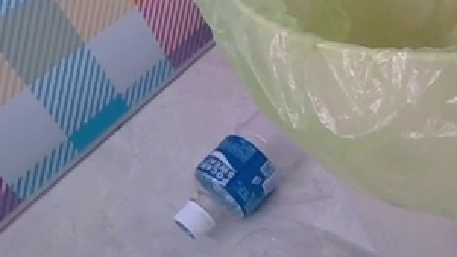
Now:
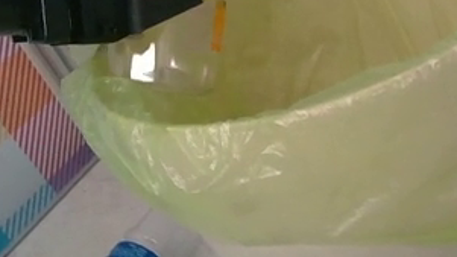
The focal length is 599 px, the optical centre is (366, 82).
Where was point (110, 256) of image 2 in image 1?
[218, 148]
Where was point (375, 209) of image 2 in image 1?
out of view
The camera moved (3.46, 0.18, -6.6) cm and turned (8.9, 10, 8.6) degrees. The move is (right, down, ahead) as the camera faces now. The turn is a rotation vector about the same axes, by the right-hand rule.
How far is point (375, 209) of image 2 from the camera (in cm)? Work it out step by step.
Match in image 1: out of view, so can't triangulate
Depth by eye: about 23.3 cm
